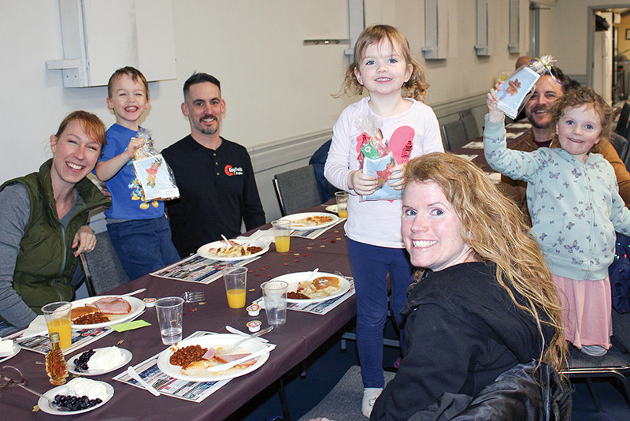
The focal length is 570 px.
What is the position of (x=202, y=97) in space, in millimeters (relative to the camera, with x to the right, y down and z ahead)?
(-637, -641, 3258)

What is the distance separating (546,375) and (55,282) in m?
2.03

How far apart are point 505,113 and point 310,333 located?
120 centimetres

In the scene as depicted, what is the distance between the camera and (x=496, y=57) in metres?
10.7

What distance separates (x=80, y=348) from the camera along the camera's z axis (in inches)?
68.1

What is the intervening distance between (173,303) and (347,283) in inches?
28.7

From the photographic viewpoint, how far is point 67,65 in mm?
3066

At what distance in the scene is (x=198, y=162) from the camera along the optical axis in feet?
10.9

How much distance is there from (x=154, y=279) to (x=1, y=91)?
4.60 feet

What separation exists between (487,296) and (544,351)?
0.25 meters

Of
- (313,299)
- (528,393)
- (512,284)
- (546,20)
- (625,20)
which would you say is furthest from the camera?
(625,20)

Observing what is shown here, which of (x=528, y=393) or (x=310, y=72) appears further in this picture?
(x=310, y=72)

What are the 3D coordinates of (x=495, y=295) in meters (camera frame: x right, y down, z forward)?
(0.40, 0.19, 1.29)

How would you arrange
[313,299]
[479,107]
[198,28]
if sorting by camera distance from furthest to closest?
[479,107]
[198,28]
[313,299]

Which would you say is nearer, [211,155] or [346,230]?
[346,230]

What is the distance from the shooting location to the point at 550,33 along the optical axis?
46.1ft

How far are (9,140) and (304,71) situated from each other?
2.87 meters

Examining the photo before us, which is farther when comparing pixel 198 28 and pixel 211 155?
pixel 198 28

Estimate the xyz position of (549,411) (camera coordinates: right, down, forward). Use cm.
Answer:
(47, 41, 116)

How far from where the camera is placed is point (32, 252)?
7.59ft

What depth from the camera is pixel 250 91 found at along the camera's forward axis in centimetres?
459

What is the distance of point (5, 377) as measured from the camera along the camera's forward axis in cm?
155

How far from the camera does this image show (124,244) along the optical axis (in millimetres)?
2721
